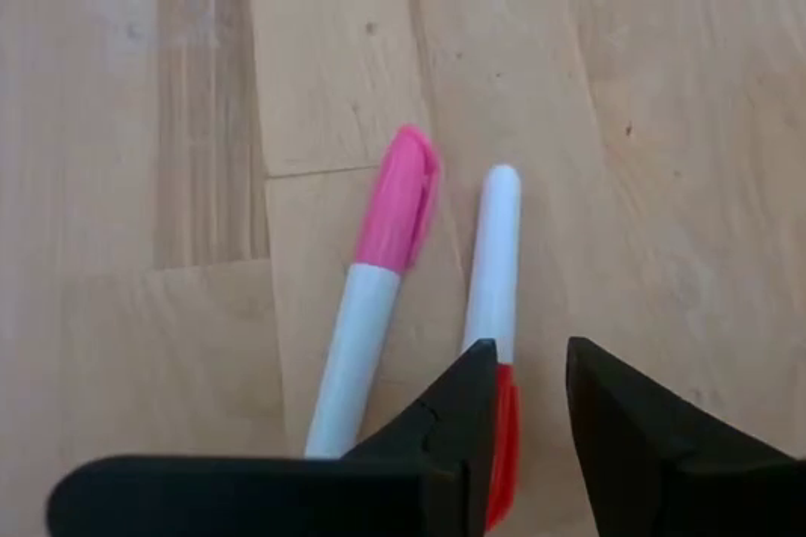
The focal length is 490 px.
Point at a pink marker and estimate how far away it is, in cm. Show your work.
Pixel: (405, 195)
Endpoints: (345, 287), (394, 302)
Size in pixels = √((394 − 345)² + (302 − 287)²) = 51 px
Actual size ≈ 1.2 cm
Depth = focal length × actual size / size in pixels = 490 × 1.2 / 51 = 11.5 cm
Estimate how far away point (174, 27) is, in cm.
13.0
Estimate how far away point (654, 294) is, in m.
0.130
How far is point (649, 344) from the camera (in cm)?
12.7
